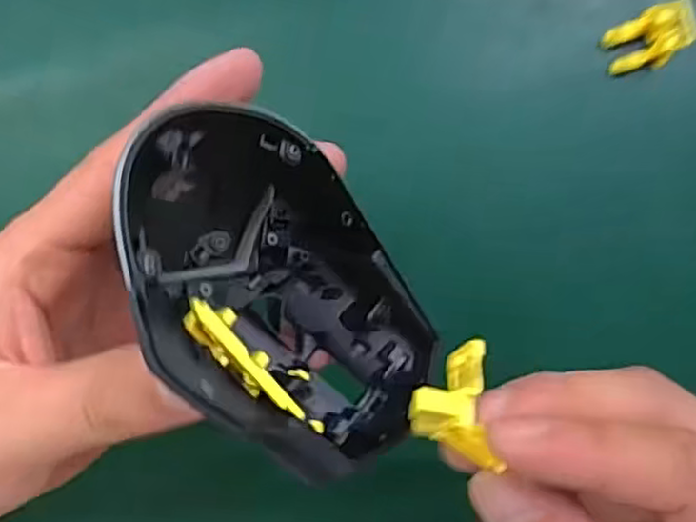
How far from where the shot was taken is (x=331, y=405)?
230mm

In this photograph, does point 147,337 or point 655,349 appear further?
point 655,349

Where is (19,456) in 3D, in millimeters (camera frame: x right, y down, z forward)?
(-88, 52, 188)

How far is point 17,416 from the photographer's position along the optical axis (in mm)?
191

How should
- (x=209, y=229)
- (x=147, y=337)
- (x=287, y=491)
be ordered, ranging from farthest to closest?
(x=287, y=491) → (x=209, y=229) → (x=147, y=337)

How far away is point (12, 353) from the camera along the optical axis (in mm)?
203

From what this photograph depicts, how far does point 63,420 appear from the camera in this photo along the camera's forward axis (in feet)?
0.621

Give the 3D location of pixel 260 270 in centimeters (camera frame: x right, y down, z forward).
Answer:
(-2.7, 0.3, 22.3)

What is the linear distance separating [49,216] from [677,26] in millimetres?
260

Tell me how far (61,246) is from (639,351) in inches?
10.90

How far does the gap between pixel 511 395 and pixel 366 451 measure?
47 millimetres

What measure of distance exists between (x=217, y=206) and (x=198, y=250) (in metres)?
0.015

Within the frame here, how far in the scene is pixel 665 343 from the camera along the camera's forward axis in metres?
0.352

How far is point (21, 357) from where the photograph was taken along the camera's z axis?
204 millimetres

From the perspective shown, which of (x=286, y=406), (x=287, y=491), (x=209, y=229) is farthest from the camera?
(x=287, y=491)

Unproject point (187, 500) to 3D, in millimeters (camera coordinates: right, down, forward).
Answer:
(-74, 110, 326)

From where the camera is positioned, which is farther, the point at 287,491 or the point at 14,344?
the point at 287,491

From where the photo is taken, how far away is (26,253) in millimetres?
200

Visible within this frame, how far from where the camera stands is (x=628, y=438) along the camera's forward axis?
0.609ft

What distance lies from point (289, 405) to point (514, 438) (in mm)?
61

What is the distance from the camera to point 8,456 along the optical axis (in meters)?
0.188

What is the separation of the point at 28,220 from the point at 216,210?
0.055 metres

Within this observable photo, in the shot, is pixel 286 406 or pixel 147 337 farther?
pixel 286 406
